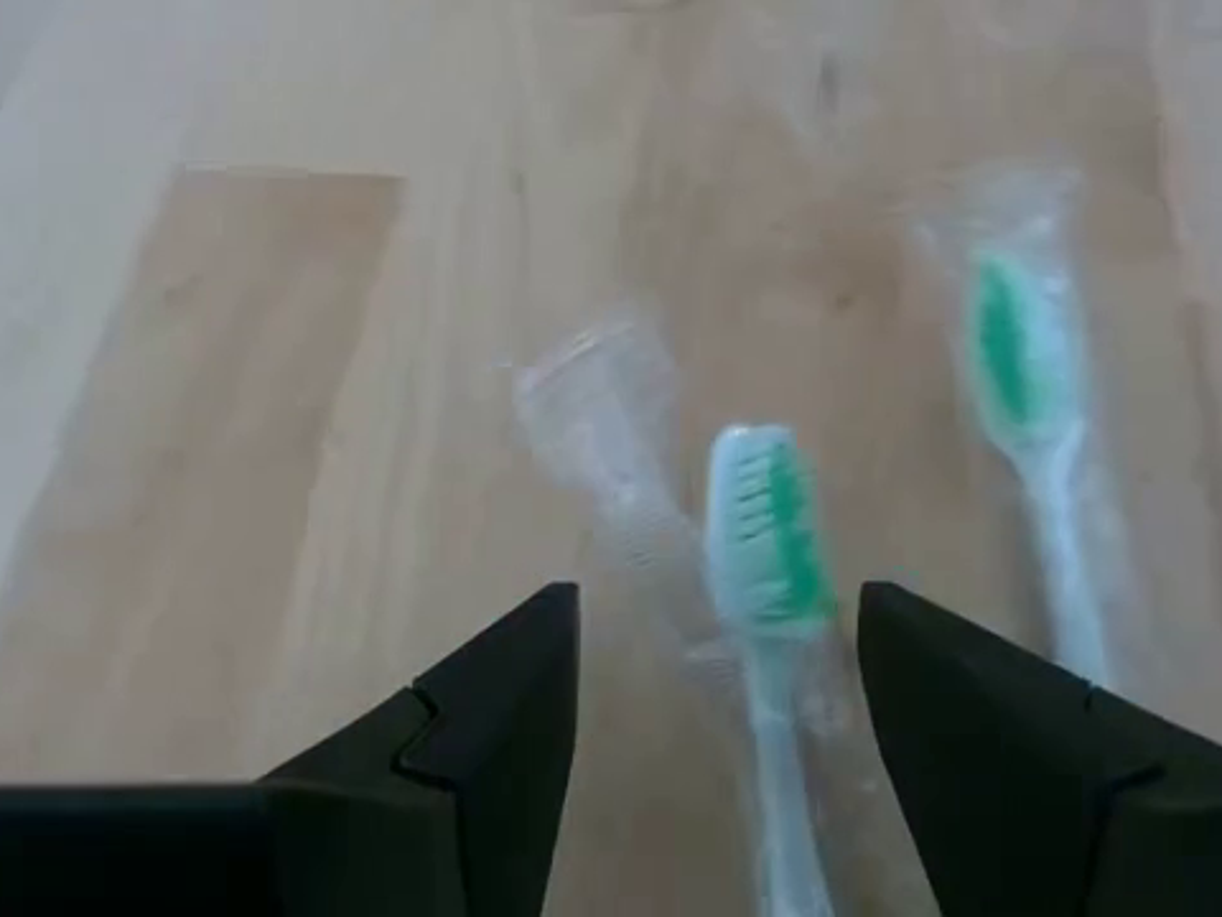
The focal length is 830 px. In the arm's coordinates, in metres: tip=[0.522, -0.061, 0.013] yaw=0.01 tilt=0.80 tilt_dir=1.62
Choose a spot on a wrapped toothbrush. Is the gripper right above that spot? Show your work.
Wrapped toothbrush: pixel (767, 574)
Going straight down, the gripper lands at: (714, 632)
Offset right in the picture ≈ 0.008 m
Offset up in the picture ≈ 0.007 m
Picture right, in the arm's axes = (cos(yaw), sin(yaw)) = (cos(0.01), sin(0.01)) = (1.000, 0.010)
Picture up, in the arm's axes = (-sin(yaw), cos(yaw)) = (-0.010, 1.000)
Move = offset right · picture right + offset up · picture up = 0.008 · (1.000, 0.010) + 0.007 · (-0.010, 1.000) = (0.008, 0.007) m
Target = tip + move = (0.522, -0.061) + (0.008, 0.007) = (0.530, -0.054) m
Distance to move = √(0.008² + 0.007²) = 0.011 m
Lined up (within 0.02 m)? 0.011 < 0.02, so yes
